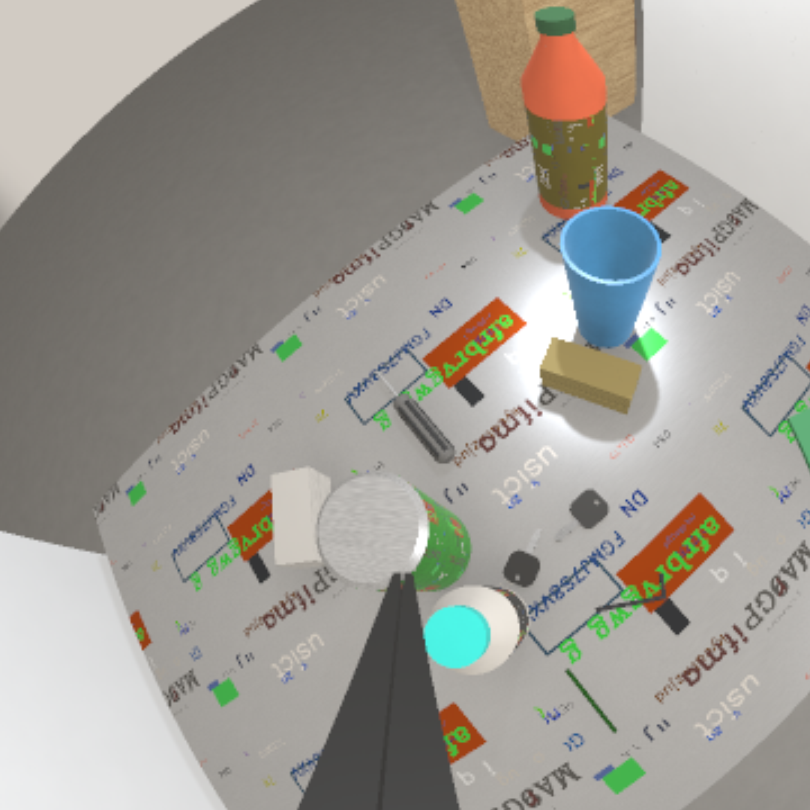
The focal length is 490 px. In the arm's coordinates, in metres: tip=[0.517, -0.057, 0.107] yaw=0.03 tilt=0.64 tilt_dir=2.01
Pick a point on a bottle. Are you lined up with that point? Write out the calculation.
Bottle: pixel (471, 633)
Going straight down, the gripper lands at: (477, 593)
Offset right in the picture: about 0.002 m
Offset up in the picture: about -0.018 m
Picture right, in the arm's axes = (cos(yaw), sin(yaw)) = (cos(0.03), sin(0.03)) = (1.000, 0.030)
Picture up, in the arm's axes = (-sin(yaw), cos(yaw)) = (-0.030, 1.000)
Move = offset right * picture right + offset up * picture up = 0.002 * (1.000, 0.030) + (-0.018) * (-0.030, 1.000) = (0.003, -0.018) m
Goal = tip + move = (0.517, -0.057) + (0.003, -0.018) = (0.520, -0.075) m
Length of the move = sqrt(0.003^2 + (-0.018)^2) = 0.018 m
Lined up (within 0.02 m)? 0.018 < 0.02, so yes
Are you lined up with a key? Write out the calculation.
Key: pixel (523, 563)
Going straight down, the gripper lands at: (477, 593)
Offset right in the picture: about 0.016 m
Offset up in the picture: about 0.021 m
Picture right, in the arm's axes = (cos(yaw), sin(yaw)) = (cos(0.03), sin(0.03)) = (1.000, 0.030)
Picture up, in the arm's axes = (-sin(yaw), cos(yaw)) = (-0.030, 1.000)
Move = offset right * picture right + offset up * picture up = 0.016 * (1.000, 0.030) + 0.021 * (-0.030, 1.000) = (0.015, 0.021) m
Goal = tip + move = (0.517, -0.057) + (0.015, 0.021) = (0.532, -0.036) m
Length of the move = sqrt(0.015^2 + 0.021^2) = 0.026 m
Lined up (within 0.02 m)? 0.026 >= 0.02, so no
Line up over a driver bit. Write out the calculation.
Driver bit: pixel (590, 700)
Going straight down, the gripper lands at: (477, 593)
Offset right in the picture: about 0.064 m
Offset up in the picture: about -0.082 m
Picture right, in the arm's axes = (cos(yaw), sin(yaw)) = (cos(0.03), sin(0.03)) = (1.000, 0.030)
Picture up, in the arm's axes = (-sin(yaw), cos(yaw)) = (-0.030, 1.000)
Move = offset right * picture right + offset up * picture up = 0.064 * (1.000, 0.030) + (-0.082) * (-0.030, 1.000) = (0.066, -0.080) m
Goal = tip + move = (0.517, -0.057) + (0.066, -0.080) = (0.583, -0.137) m
Length of the move = sqrt(0.066^2 + (-0.080)^2) = 0.104 m
Lined up before moving (within 0.02 m)? 0.104 >= 0.02, so no
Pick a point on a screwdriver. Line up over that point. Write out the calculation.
Screwdriver: pixel (421, 426)
Going straight down, the gripper lands at: (477, 593)
Offset right in the picture: about -0.058 m
Offset up in the picture: about 0.128 m
Picture right, in the arm's axes = (cos(yaw), sin(yaw)) = (cos(0.03), sin(0.03)) = (1.000, 0.030)
Picture up, in the arm's axes = (-sin(yaw), cos(yaw)) = (-0.030, 1.000)
Move = offset right * picture right + offset up * picture up = -0.058 * (1.000, 0.030) + 0.128 * (-0.030, 1.000) = (-0.062, 0.126) m
Goal = tip + move = (0.517, -0.057) + (-0.062, 0.126) = (0.455, 0.069) m
Length of the move = sqrt((-0.062)^2 + 0.126^2) = 0.140 m
Lined up before moving (within 0.02 m)? 0.140 >= 0.02, so no
